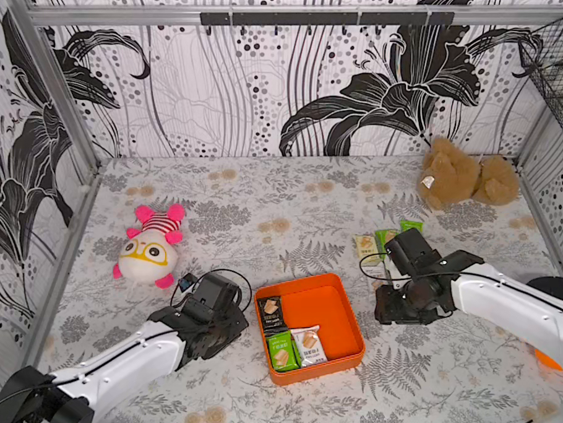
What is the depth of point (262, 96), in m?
1.126
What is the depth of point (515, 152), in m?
1.262
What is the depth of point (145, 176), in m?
1.208
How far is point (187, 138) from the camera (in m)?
1.216
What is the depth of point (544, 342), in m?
0.510
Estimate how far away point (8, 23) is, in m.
0.900
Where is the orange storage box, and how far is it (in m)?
(312, 327), 0.903 m
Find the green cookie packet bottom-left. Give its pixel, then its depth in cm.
(285, 355), 86.1 cm
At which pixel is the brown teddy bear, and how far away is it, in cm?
(449, 176), 107.0 cm
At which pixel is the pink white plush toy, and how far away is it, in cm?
(148, 253), 96.0 cm
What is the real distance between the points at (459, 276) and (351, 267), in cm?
41.6
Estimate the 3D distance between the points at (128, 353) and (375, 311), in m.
0.497
